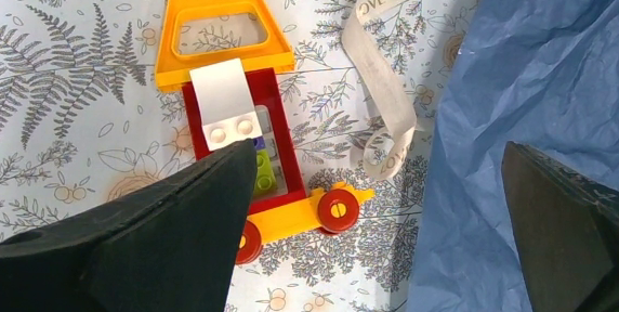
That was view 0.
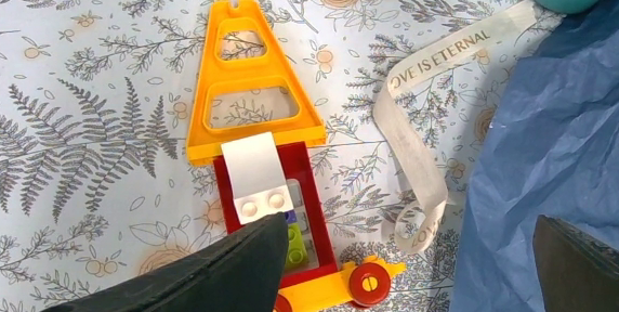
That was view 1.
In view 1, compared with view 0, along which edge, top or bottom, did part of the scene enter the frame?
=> top
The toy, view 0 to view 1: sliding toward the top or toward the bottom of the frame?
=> toward the bottom
